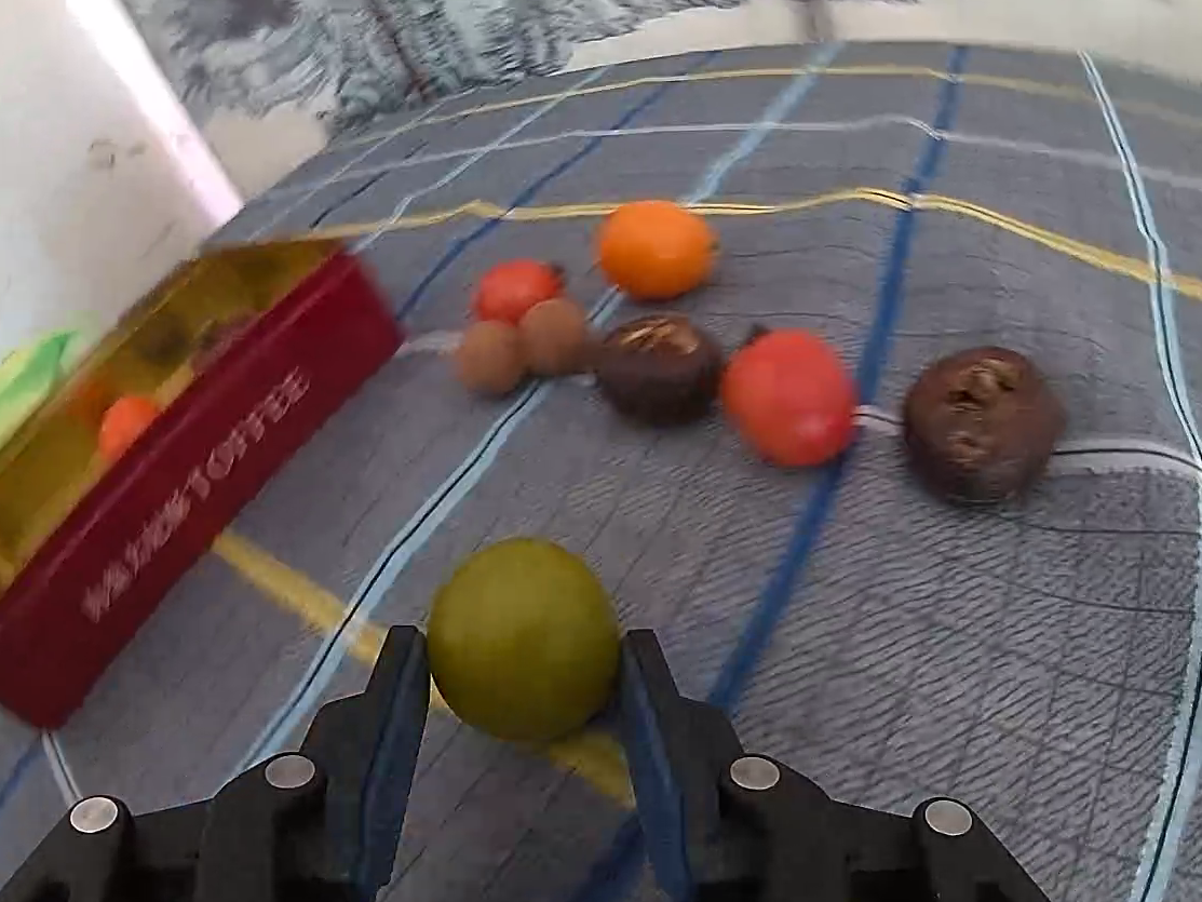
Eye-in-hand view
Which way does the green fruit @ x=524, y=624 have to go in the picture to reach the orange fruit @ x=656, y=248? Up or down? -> up
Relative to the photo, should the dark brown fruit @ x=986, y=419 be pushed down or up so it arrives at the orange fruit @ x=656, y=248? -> up
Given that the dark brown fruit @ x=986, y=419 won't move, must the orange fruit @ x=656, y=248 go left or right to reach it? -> right
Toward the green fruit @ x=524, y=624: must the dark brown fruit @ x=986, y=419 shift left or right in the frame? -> left
